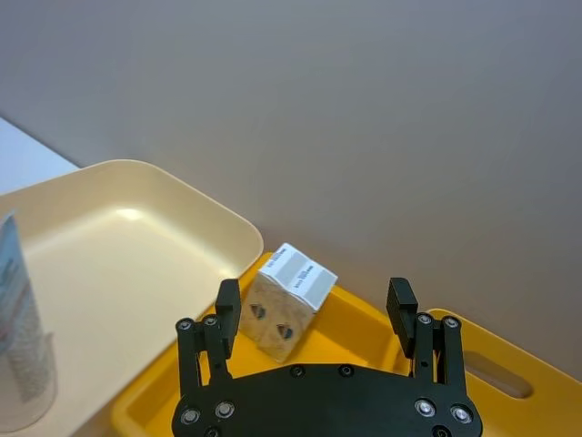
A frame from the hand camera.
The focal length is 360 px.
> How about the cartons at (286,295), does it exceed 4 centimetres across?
yep
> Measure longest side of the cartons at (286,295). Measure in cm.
11.2 centimetres
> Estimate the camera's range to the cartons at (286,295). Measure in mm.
347 millimetres
